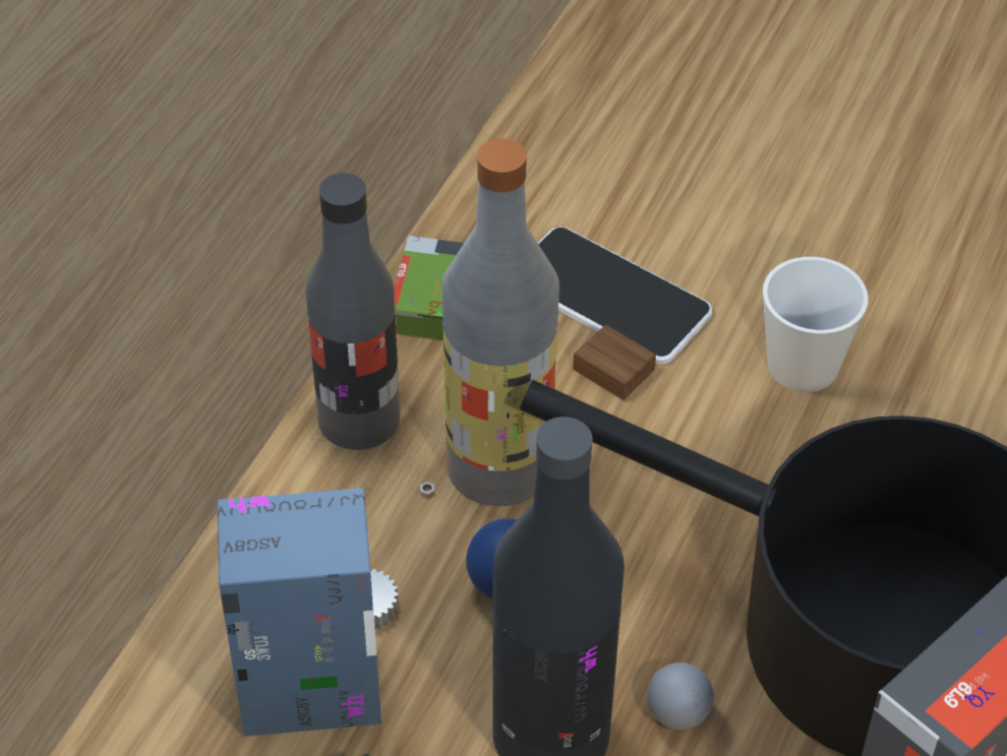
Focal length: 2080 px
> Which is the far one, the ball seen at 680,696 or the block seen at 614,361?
That's the block.
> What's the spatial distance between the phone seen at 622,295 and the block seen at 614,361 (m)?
Best guess: 0.08 metres.
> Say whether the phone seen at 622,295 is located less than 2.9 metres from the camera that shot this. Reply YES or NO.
YES
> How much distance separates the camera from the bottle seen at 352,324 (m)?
Somewhere near 1.40 metres.
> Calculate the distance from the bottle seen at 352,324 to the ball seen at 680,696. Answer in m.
Roughly 0.33 metres.
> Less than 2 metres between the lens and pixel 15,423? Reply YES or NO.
NO
